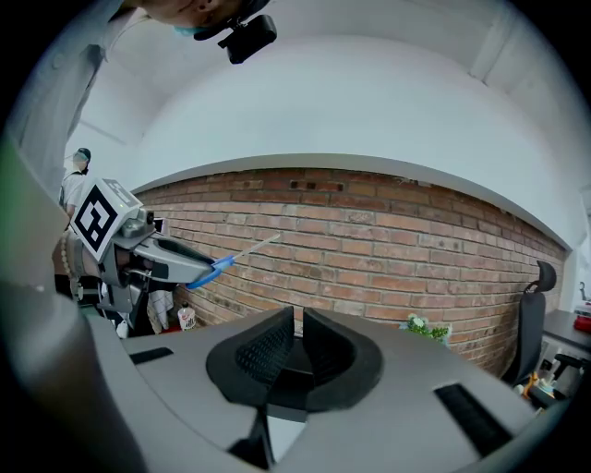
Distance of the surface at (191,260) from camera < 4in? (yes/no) no
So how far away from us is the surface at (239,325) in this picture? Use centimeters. 7cm
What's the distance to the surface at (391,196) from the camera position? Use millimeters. 496mm
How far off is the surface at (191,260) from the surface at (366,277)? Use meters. 0.53m
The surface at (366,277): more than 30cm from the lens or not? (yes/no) yes
